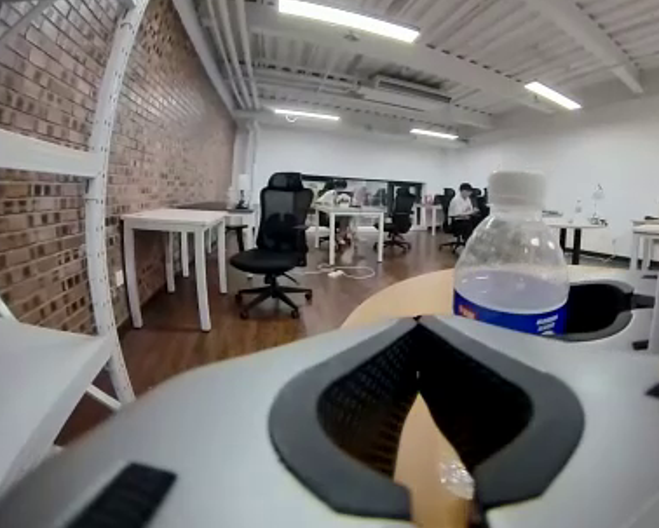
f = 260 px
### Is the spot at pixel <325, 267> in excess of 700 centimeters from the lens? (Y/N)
N.

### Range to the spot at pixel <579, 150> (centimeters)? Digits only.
249.5

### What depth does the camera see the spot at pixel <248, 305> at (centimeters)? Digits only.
205.5

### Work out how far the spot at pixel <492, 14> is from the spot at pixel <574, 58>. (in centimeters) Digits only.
140.8

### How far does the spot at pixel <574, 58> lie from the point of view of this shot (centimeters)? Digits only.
154.9

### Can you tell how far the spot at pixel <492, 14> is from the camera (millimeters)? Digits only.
1375

